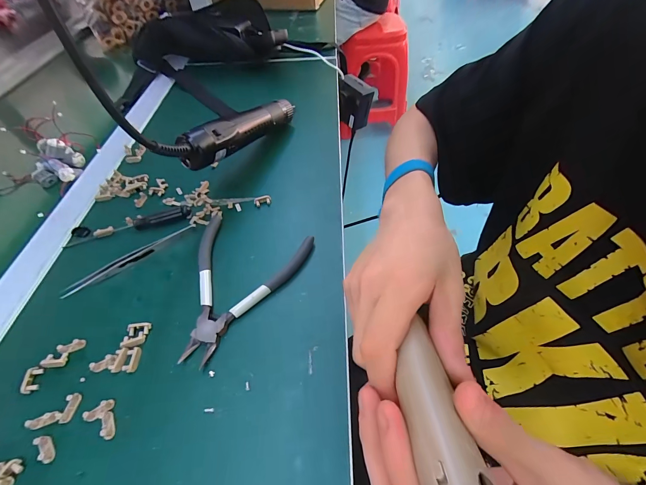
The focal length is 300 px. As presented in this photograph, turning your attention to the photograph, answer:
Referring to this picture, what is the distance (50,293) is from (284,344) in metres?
0.23

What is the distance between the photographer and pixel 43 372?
240 millimetres

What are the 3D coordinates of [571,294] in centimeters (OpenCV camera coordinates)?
(19.2, 4.0, 23.0)

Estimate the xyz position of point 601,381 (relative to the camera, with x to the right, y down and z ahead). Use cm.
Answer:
(21.2, 10.6, 22.7)

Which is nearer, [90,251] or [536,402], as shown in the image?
[536,402]

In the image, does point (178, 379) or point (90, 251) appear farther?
point (90, 251)

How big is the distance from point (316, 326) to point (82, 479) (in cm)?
18.7

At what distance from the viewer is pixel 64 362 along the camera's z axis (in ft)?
0.80

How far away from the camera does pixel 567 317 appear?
0.24m

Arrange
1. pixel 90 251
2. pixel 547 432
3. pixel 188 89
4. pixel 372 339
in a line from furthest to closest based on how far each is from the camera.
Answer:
1. pixel 188 89
2. pixel 90 251
3. pixel 547 432
4. pixel 372 339

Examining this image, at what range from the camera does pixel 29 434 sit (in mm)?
214

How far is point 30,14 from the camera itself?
940 mm

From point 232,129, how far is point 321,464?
0.32m

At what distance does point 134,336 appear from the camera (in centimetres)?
25.4

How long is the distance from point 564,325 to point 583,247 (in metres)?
0.07

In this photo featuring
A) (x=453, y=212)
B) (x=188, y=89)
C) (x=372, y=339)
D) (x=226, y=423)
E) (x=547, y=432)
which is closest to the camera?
(x=372, y=339)

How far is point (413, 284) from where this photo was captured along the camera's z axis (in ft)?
0.55

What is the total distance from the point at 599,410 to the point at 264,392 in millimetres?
255

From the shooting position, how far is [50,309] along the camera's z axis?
0.897ft

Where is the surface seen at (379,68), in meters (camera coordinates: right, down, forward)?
(0.316, -0.977, 1.673)

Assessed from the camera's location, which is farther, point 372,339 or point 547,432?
point 547,432

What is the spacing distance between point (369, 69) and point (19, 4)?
4.525 ft

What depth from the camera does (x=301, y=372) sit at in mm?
236
